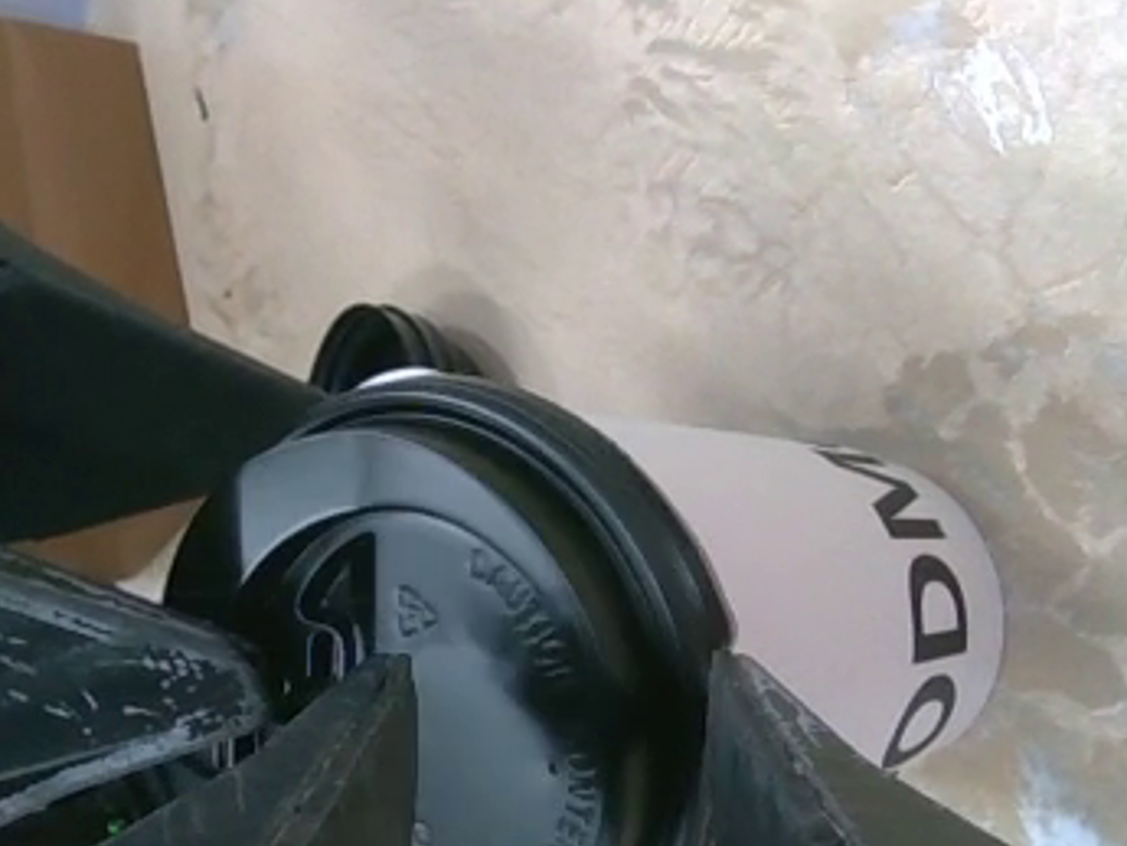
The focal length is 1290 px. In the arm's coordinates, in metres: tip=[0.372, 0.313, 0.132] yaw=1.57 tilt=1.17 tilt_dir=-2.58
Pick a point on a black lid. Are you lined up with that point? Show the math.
Black lid: at (458, 524)
Spot straight below the gripper: (565, 680)
Error right in the picture ≈ -0.014 m
Error up in the picture ≈ 0.019 m
Picture right, in the arm's axes = (cos(yaw), sin(yaw)) = (cos(1.57), sin(1.57)) = (0.001, 1.000)
Picture up, in the arm's axes = (-sin(yaw), cos(yaw)) = (-1.000, 0.001)
Move = error right × picture right + error up × picture up = -0.014 × (0.001, 1.000) + 0.019 × (-1.000, 0.001) = (-0.019, -0.014) m
Goal = tip + move = (0.372, 0.313) + (-0.019, -0.014) = (0.353, 0.299) m
Length of the move = √((-0.019)² + (-0.014)²) = 0.024 m
Lined up (within 0.02 m)? 0.024 ≥ 0.02, so no
